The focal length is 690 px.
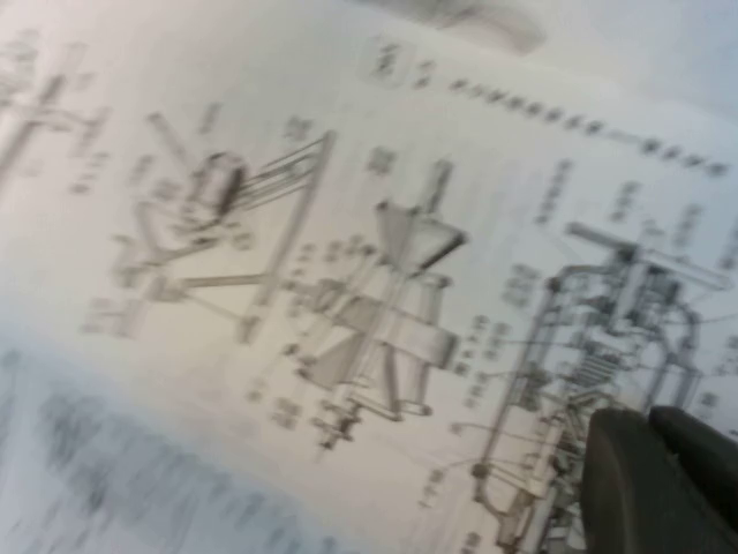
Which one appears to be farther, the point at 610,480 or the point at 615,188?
the point at 615,188

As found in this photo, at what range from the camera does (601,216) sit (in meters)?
0.13

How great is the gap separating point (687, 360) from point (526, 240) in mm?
36

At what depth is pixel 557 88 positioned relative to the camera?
5.53 inches

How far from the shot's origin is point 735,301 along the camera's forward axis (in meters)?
0.12

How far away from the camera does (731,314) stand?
0.410 ft

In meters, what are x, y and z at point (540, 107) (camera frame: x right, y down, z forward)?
(0.035, -0.036, 0.140)

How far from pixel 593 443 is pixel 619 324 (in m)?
0.03

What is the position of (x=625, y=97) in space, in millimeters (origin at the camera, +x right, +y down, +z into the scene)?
(51, -37, 137)

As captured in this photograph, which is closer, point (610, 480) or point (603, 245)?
point (610, 480)

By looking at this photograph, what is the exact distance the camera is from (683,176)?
13.1 cm

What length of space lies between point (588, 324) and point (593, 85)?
48mm

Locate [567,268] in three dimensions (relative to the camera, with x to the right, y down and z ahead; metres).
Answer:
(0.038, -0.004, 0.132)

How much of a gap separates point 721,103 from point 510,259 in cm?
4.9

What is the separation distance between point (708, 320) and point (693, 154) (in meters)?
0.03

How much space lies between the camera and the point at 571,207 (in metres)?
0.14

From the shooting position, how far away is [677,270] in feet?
0.42

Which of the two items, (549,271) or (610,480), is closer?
(610,480)

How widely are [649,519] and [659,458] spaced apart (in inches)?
0.62

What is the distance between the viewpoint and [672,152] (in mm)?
133

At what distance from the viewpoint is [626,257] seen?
130 mm
